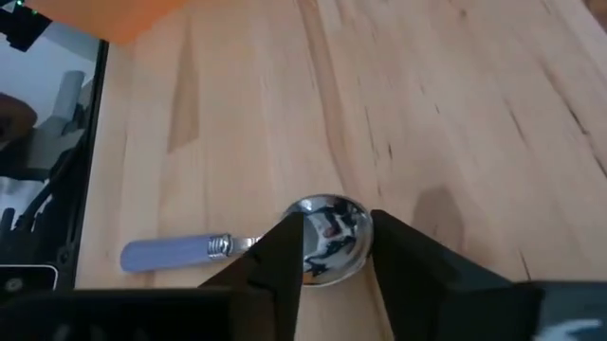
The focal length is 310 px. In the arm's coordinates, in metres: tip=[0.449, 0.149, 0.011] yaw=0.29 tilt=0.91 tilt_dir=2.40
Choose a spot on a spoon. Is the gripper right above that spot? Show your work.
Spoon: pixel (338, 224)
Going straight down, the gripper lands at: (339, 223)
Offset right in the picture ≈ 0.004 m
Offset up in the picture ≈ -0.002 m
Picture right, in the arm's axes = (cos(yaw), sin(yaw)) = (cos(0.29), sin(0.29)) = (0.958, 0.286)
Picture up, in the arm's axes = (-sin(yaw), cos(yaw)) = (-0.286, 0.958)
Move = offset right * picture right + offset up * picture up = 0.004 * (0.958, 0.286) + (-0.002) * (-0.286, 0.958) = (0.004, -0.001) m
Goal = tip + move = (0.449, 0.149) + (0.004, -0.001) = (0.453, 0.148) m
Length of the move = sqrt(0.004^2 + (-0.001)^2) = 0.004 m
Lined up (within 0.02 m)? 0.004 < 0.02, so yes
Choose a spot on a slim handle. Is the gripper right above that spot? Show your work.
Slim handle: pixel (150, 255)
Going straight down, the gripper lands at: (339, 223)
Offset right in the picture ≈ -0.123 m
Offset up in the picture ≈ -0.004 m
Picture right, in the arm's axes = (cos(yaw), sin(yaw)) = (cos(0.29), sin(0.29)) = (0.958, 0.286)
Picture up, in the arm's axes = (-sin(yaw), cos(yaw)) = (-0.286, 0.958)
Move = offset right * picture right + offset up * picture up = -0.123 * (0.958, 0.286) + (-0.004) * (-0.286, 0.958) = (-0.117, -0.039) m
Goal = tip + move = (0.449, 0.149) + (-0.117, -0.039) = (0.332, 0.110) m
Length of the move = sqrt((-0.117)^2 + (-0.039)^2) = 0.123 m
Lined up (within 0.02 m)? 0.123 >= 0.02, so no
